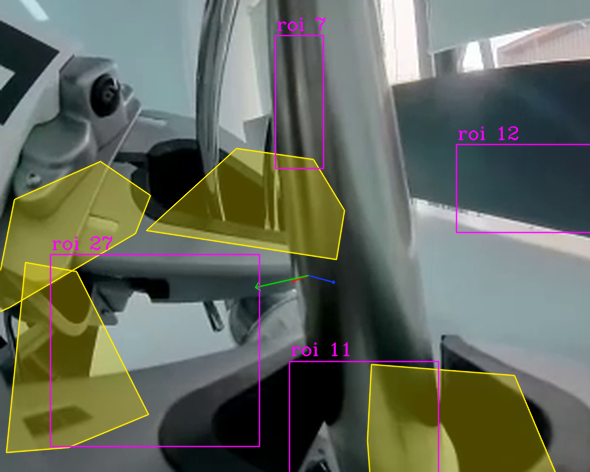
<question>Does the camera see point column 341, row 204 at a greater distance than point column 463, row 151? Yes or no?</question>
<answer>no</answer>
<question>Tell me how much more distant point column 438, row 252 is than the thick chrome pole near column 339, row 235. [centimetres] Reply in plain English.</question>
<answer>32.8 centimetres more distance.</answer>
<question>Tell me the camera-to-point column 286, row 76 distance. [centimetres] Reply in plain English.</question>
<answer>It's 6.5 centimetres away.</answer>
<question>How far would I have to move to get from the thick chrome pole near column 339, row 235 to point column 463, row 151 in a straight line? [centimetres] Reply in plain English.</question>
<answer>Around 44.8 centimetres.</answer>
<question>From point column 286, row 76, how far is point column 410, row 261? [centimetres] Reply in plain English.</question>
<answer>Looks like 5.5 centimetres.</answer>
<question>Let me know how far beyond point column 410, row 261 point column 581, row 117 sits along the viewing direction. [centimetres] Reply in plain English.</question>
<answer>My estimate is 14.2 centimetres.</answer>
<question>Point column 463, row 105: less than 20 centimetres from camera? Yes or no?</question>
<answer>no</answer>
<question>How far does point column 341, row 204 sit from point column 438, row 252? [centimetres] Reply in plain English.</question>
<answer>They're about 38.8 centimetres apart.</answer>
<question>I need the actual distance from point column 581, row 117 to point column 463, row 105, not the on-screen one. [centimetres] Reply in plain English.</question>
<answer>approx 18.9 centimetres</answer>
